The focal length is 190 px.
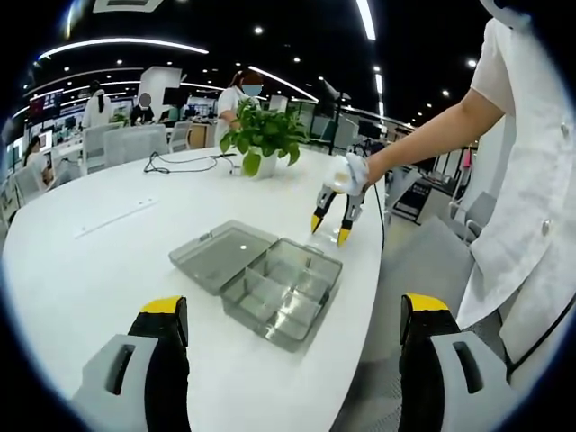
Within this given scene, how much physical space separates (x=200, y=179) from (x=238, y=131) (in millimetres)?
238

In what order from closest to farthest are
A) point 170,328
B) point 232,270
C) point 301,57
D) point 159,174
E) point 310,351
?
point 170,328 < point 310,351 < point 232,270 < point 159,174 < point 301,57

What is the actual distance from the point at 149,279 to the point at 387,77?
199.98 inches

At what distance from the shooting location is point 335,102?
1851 mm

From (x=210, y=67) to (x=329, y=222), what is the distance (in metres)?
5.74

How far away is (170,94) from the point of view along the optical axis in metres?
2.47

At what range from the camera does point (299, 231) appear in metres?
0.45

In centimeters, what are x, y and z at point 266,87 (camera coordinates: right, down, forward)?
(-74.8, -373.7, 465.5)

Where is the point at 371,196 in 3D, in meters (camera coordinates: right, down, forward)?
(0.366, -0.084, 0.827)

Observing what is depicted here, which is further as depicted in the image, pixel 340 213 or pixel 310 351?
pixel 340 213

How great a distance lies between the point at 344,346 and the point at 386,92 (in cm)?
552.7

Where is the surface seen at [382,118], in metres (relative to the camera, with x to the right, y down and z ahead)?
(2.655, -2.854, 4.649)

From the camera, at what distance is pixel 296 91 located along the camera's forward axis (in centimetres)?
476.5

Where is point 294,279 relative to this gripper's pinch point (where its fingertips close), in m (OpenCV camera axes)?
(0.001, 0.050, 0.191)

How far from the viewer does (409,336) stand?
65mm

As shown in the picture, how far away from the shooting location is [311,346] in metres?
0.20

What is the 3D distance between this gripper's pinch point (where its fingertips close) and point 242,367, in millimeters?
136

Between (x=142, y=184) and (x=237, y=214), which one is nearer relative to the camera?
(x=237, y=214)

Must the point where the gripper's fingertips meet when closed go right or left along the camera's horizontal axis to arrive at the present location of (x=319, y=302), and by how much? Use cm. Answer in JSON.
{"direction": "right", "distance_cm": 3.1}

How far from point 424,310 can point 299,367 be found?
0.568 feet

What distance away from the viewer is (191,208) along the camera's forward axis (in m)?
0.44

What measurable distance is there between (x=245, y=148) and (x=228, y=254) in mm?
485

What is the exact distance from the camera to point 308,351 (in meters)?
0.19

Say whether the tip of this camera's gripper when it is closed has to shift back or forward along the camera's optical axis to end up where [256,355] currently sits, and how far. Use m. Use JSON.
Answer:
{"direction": "forward", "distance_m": 0.061}

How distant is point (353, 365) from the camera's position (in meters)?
0.17

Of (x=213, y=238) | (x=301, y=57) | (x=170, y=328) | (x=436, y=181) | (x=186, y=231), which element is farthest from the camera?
(x=301, y=57)

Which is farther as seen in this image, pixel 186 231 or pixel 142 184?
pixel 142 184
